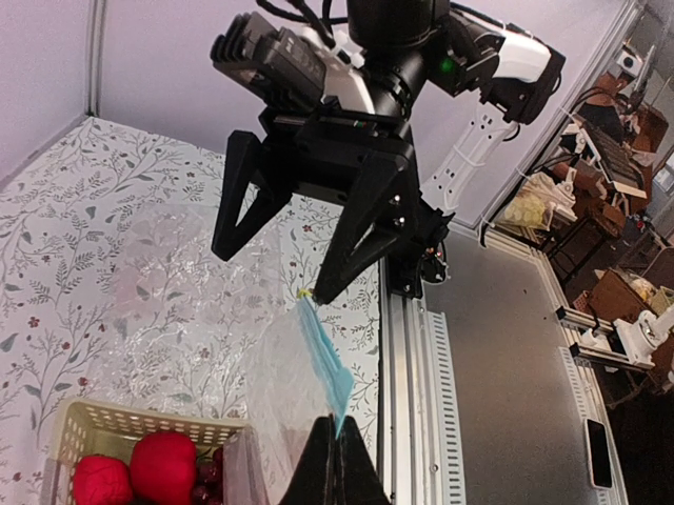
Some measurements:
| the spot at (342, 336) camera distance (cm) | 51.8 |
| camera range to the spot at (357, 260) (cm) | 19.4 |
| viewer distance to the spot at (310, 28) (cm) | 14.2 |
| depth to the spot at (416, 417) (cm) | 45.8 |
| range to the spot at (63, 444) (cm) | 22.3 |
